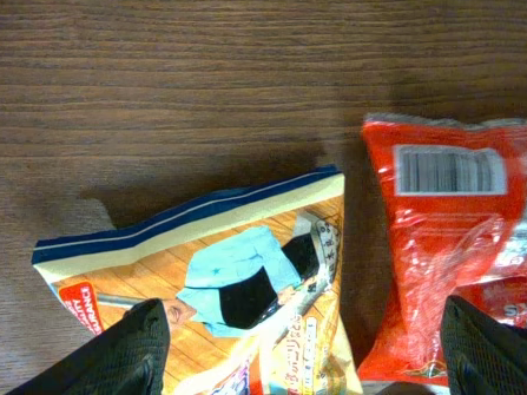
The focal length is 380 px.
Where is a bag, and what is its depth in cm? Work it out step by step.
Position in the image: (234, 255)
Endpoints: (61, 302), (339, 280)
Span in the image = sqrt((339 - 61)**2 + (302 - 280)**2) = 279 px
True span ~ 11.9 cm
Depth = focal length * true span / span in the image = 380 * 11.9 / 279 = 16.2 cm
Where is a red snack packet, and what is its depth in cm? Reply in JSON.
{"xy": [488, 183], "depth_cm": 15.6}
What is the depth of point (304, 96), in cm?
17.7
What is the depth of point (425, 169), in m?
0.158
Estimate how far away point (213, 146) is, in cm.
18.0
